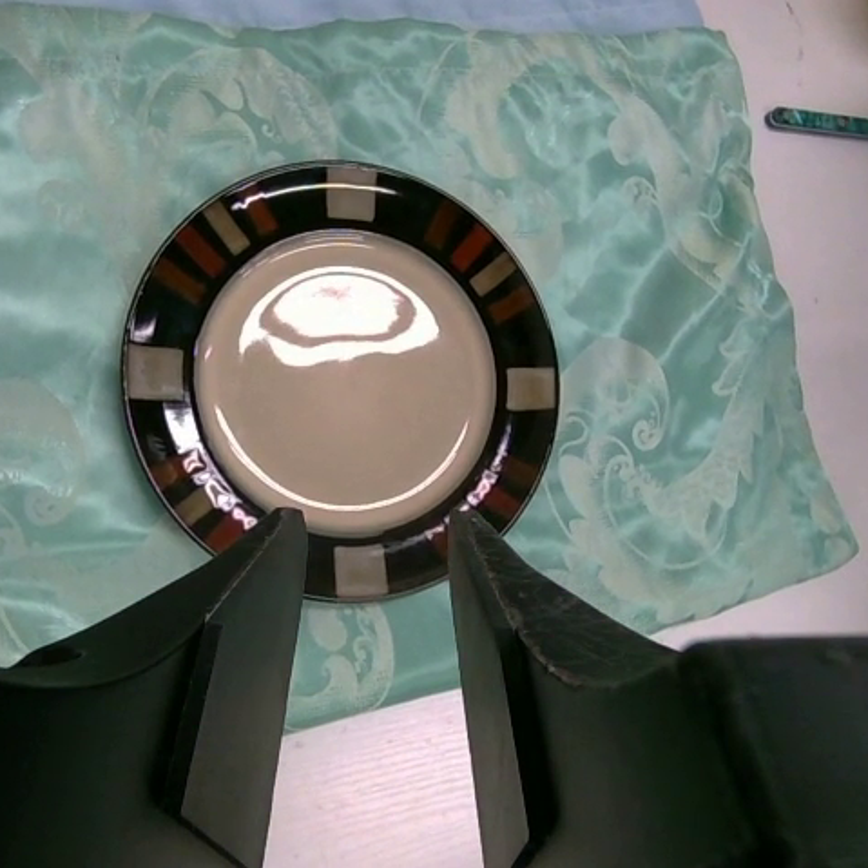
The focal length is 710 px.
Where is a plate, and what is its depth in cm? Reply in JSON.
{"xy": [341, 352], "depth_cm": 37.2}
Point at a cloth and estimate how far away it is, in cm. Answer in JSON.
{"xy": [15, 153], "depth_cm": 33.8}
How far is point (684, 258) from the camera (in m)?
0.437
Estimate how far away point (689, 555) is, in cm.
41.9
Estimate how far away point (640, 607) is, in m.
0.406
